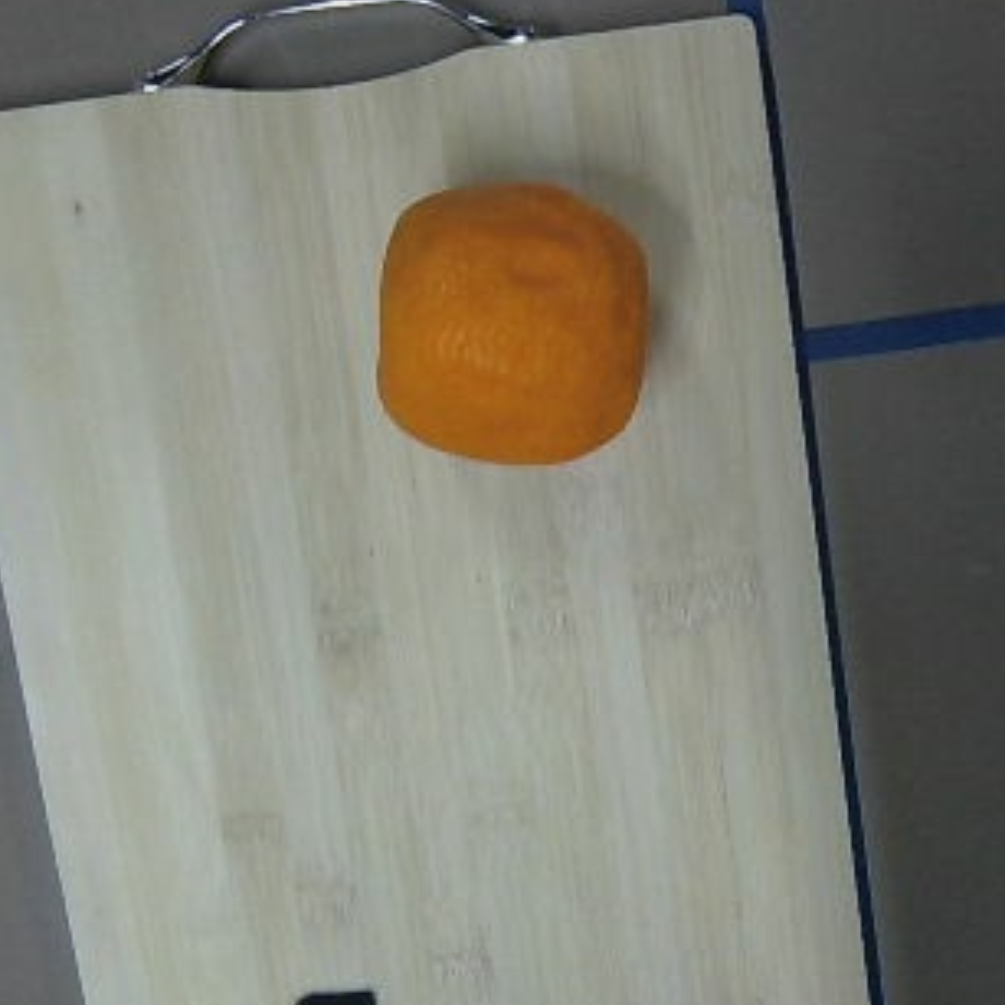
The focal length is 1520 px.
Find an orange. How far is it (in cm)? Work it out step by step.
Pixel: (512, 306)
Endpoints: (512, 184), (512, 463)
Apparent size = 463 − 184 = 279 px
Real size ≈ 7.0 cm
Depth = focal length × real size / apparent size = 1520 × 7.0 / 279 = 38.1 cm
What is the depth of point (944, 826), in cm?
47.1
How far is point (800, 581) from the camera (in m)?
0.447
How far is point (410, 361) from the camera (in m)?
0.368
